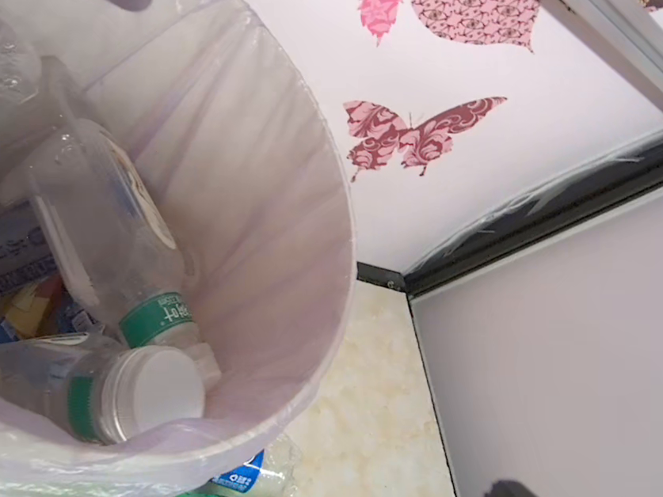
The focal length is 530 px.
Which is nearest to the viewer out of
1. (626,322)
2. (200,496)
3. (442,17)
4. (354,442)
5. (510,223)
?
(200,496)

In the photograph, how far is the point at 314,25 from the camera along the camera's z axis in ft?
1.506

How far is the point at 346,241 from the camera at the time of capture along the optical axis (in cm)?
28.7

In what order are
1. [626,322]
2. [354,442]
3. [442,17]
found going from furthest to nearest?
[626,322] → [354,442] → [442,17]

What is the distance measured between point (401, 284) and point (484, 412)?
209 mm

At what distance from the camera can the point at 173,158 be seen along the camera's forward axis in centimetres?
36.8

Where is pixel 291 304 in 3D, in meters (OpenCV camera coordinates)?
(-0.023, 0.027, 0.290)

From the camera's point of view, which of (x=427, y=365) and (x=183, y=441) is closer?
(x=183, y=441)

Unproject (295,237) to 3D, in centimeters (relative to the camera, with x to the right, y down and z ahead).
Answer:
(-2.3, -0.7, 31.5)

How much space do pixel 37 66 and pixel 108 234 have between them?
120mm

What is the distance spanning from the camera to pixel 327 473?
0.610m

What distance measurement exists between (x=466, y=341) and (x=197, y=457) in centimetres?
72.4

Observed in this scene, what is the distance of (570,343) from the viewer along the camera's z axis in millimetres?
761

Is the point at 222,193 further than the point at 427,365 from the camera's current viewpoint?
No

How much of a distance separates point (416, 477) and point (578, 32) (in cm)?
50.4

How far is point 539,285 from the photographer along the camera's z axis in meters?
0.800

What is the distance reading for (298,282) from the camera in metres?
0.296

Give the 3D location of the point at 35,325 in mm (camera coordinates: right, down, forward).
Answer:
(-208, 51, 343)

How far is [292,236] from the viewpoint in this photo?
1.038 feet

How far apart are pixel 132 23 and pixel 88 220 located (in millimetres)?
122

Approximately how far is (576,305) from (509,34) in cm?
38.0

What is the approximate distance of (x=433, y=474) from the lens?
739 millimetres

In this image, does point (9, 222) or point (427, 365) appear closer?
point (9, 222)
